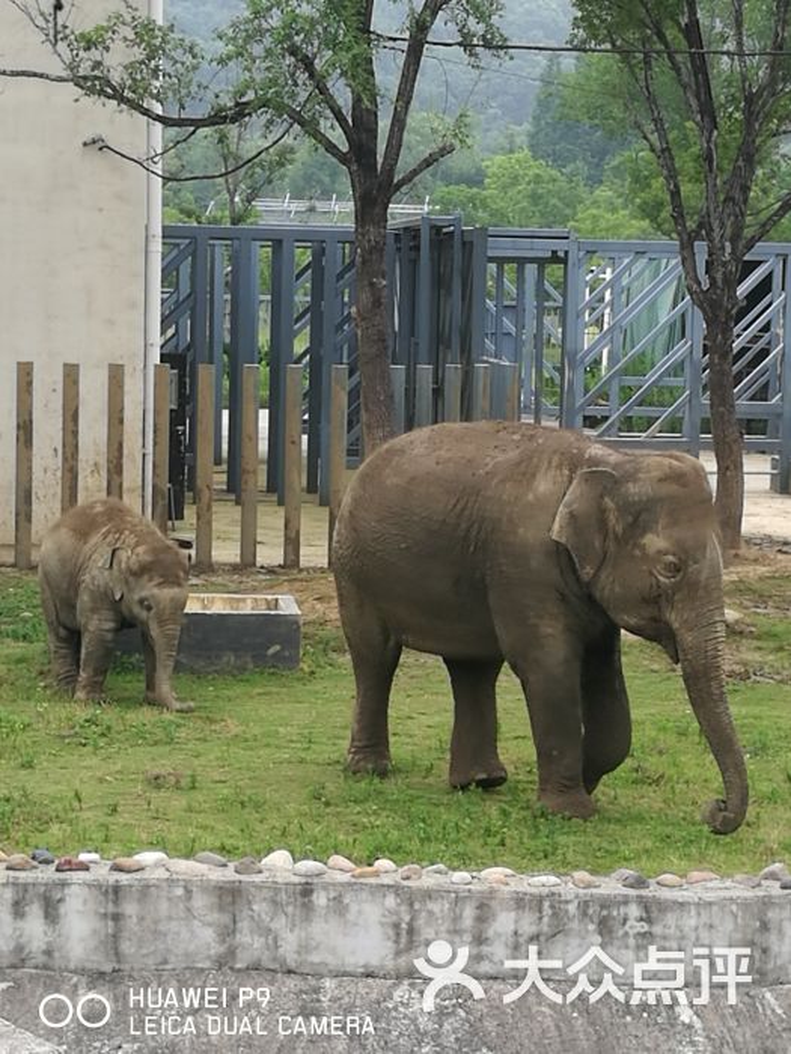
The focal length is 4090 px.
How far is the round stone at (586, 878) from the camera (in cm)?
1290.6
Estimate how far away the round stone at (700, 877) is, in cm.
1330.1
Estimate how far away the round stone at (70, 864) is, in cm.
1286.8
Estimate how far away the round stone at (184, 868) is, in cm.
1282.2
